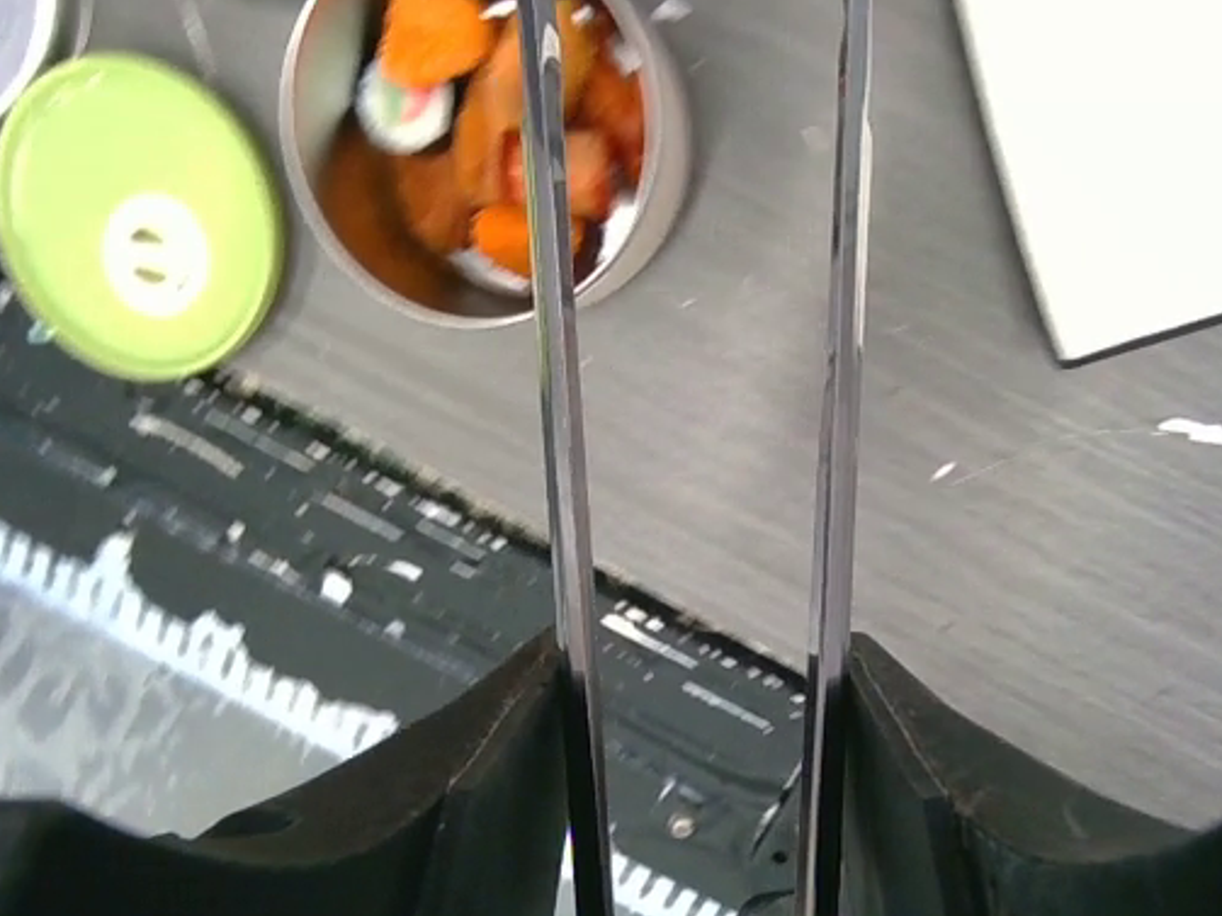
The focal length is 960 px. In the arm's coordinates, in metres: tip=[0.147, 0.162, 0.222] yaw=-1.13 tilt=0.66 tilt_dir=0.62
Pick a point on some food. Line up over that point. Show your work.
Food: at (436, 37)
Where the gripper would land: (792, 456)
Offset right in the picture ≈ -0.104 m
Offset up in the picture ≈ 0.133 m
Picture right, in the arm's axes = (cos(yaw), sin(yaw)) = (cos(-1.13), sin(-1.13)) = (0.427, -0.904)
Picture up, in the arm's axes = (-sin(yaw), cos(yaw)) = (0.904, 0.427)
Move = offset right × picture right + offset up × picture up = -0.104 × (0.427, -0.904) + 0.133 × (0.904, 0.427) = (0.076, 0.151) m
Target = tip + move = (0.147, 0.162) + (0.076, 0.151) = (0.223, 0.313) m
Length of the move = √(0.076² + 0.151²) = 0.169 m
Lined up already (within 0.02 m)? 0.169 ≥ 0.02, so no
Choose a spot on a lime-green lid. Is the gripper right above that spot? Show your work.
Lime-green lid: at (134, 198)
Where the gripper would land: (792, 456)
Offset right in the picture ≈ -0.246 m
Offset up in the picture ≈ 0.096 m
Picture right, in the arm's axes = (cos(yaw), sin(yaw)) = (cos(-1.13), sin(-1.13)) = (0.427, -0.904)
Picture up, in the arm's axes = (-sin(yaw), cos(yaw)) = (0.904, 0.427)
Move = offset right × picture right + offset up × picture up = -0.246 × (0.427, -0.904) + 0.096 × (0.904, 0.427) = (-0.018, 0.263) m
Target = tip + move = (0.147, 0.162) + (-0.018, 0.263) = (0.129, 0.425) m
Length of the move = √((-0.018)² + 0.263²) = 0.264 m
Lined up (within 0.02 m)? 0.264 ≥ 0.02, so no
